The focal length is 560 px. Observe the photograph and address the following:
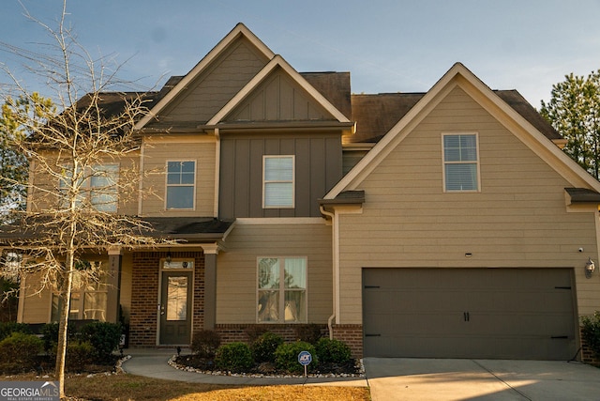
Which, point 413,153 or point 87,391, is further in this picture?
point 413,153

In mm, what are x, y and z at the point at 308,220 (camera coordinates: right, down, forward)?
(236, 521, 14766)

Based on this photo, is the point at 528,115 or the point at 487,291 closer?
the point at 487,291

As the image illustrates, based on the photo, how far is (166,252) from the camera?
15438 mm

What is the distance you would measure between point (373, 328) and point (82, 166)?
715 centimetres

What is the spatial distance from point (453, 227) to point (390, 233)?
1424 mm

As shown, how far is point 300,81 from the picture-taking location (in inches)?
598

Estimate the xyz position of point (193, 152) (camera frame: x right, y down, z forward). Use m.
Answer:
(-2.96, -1.33, 15.54)

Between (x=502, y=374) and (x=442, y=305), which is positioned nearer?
(x=502, y=374)

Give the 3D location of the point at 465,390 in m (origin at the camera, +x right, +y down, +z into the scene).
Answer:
(2.77, 3.17, 9.35)

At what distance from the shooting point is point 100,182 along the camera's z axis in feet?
51.3

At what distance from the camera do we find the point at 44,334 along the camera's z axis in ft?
41.0

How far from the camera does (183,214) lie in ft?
49.9

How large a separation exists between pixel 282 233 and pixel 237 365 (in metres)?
4.46

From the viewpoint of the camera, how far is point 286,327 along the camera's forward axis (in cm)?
1429

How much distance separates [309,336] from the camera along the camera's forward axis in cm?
1288

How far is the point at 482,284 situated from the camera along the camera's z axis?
12.7m

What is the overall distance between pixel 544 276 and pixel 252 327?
708 centimetres

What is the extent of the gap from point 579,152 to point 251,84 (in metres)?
19.0

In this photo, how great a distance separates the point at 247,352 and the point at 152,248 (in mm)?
4879

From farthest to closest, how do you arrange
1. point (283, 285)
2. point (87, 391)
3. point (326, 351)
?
1. point (283, 285)
2. point (326, 351)
3. point (87, 391)

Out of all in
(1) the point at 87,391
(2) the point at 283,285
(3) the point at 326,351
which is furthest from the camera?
(2) the point at 283,285

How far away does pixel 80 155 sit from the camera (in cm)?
949
